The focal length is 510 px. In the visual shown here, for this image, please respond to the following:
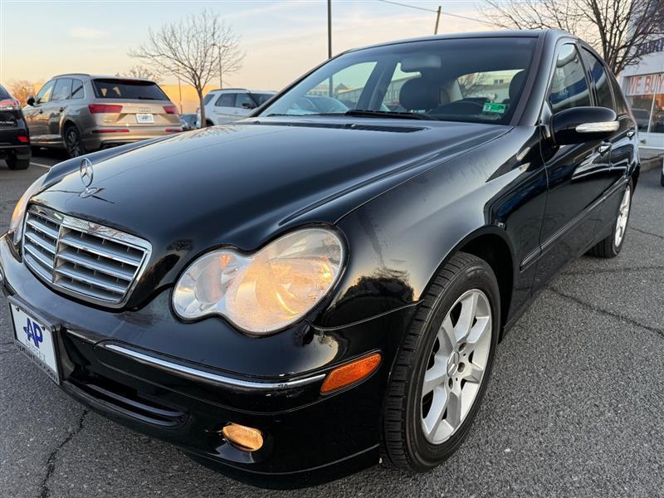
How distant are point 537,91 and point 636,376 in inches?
54.4

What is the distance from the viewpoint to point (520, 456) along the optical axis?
1817mm

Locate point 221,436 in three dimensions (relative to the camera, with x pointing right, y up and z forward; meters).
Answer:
(-0.29, -0.49, 1.34)

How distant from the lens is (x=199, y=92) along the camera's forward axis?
25375 millimetres

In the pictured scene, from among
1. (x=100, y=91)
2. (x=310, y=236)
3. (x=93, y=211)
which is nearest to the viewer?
(x=310, y=236)

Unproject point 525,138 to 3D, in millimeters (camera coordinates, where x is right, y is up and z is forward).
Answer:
(812, 464, 2148)

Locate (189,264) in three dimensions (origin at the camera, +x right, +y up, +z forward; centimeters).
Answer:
(-39, -4, 139)

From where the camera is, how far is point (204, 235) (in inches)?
55.7

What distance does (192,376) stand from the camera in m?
1.27

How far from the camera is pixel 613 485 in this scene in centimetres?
168

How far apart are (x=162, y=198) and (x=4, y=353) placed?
1510 millimetres

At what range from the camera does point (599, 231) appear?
3.31 m

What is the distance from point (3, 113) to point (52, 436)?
7.80m

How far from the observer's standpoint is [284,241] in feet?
4.43

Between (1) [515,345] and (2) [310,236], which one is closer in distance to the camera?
(2) [310,236]

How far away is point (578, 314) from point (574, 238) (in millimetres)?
520

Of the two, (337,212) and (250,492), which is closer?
(337,212)

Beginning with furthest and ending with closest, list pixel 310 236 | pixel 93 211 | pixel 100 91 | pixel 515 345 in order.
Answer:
pixel 100 91 → pixel 515 345 → pixel 93 211 → pixel 310 236

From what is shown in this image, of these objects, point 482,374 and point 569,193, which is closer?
point 482,374

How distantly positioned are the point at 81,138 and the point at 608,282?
810 cm

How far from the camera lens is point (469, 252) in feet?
5.91

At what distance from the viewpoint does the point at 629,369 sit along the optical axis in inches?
94.8

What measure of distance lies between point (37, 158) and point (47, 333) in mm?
11472
